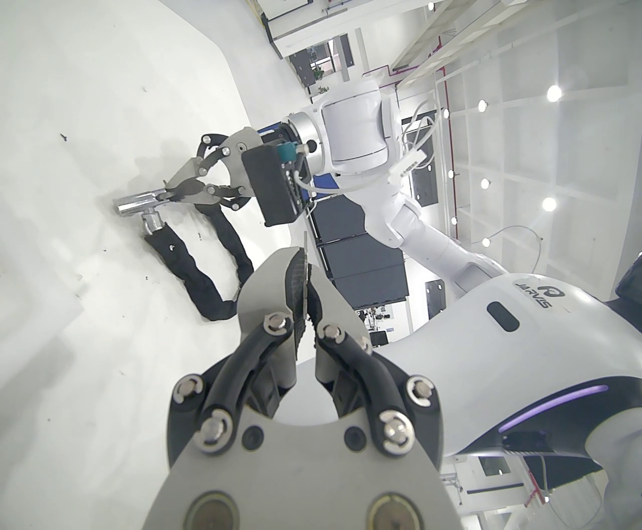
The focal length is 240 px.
point (474, 118) camera range	14.8 feet
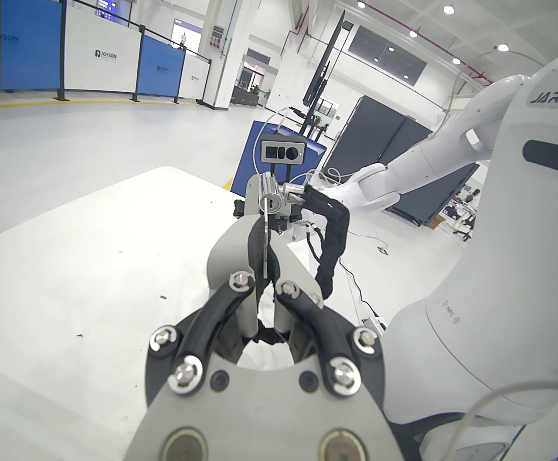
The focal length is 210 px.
point (230, 50) camera range	15.0 feet
